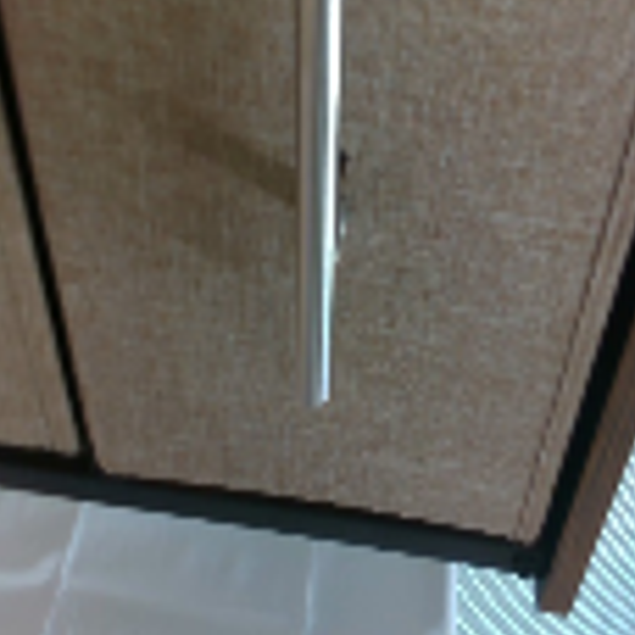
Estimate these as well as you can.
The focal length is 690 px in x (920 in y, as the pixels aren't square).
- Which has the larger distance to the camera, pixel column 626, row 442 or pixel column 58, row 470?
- Pixel column 58, row 470.
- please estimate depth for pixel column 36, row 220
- 25.4 centimetres.
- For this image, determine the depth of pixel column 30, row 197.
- 24.9 centimetres.
